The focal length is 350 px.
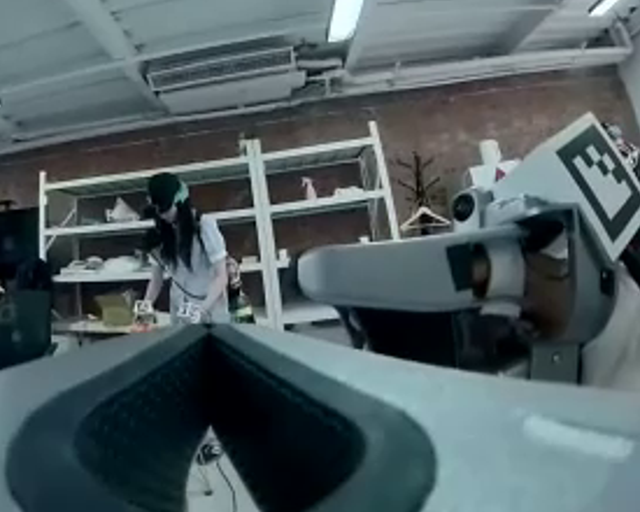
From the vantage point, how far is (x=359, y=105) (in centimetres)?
352.6

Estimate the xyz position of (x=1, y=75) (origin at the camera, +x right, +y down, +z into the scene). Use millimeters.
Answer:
(-2866, -1522, 2021)

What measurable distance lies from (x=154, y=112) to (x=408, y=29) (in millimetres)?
2785

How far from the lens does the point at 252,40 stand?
2613 millimetres

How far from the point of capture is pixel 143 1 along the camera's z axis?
177.5 centimetres

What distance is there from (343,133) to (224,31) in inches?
62.75

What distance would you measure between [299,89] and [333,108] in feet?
1.38

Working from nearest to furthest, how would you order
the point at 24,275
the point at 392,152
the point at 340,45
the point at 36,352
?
1. the point at 36,352
2. the point at 24,275
3. the point at 340,45
4. the point at 392,152

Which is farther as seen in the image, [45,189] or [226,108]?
[226,108]

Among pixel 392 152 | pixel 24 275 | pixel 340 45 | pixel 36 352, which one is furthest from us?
pixel 392 152

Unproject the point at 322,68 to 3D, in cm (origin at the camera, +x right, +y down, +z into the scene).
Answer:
(9.9, -171.2, 302.1)

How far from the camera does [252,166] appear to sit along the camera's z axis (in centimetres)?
277.3

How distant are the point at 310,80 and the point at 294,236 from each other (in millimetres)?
1506

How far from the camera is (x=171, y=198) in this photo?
1856 mm

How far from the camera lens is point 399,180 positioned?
3569mm

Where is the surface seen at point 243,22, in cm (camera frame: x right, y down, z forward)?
(-52.6, -185.8, 235.9)

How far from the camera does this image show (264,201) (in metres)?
2.81

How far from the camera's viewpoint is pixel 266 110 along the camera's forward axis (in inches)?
134.51

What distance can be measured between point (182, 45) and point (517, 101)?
3705 millimetres

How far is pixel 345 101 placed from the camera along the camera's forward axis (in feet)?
11.52

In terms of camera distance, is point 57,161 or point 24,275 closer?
point 24,275

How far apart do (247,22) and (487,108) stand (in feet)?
9.16

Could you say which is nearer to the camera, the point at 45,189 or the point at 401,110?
the point at 45,189
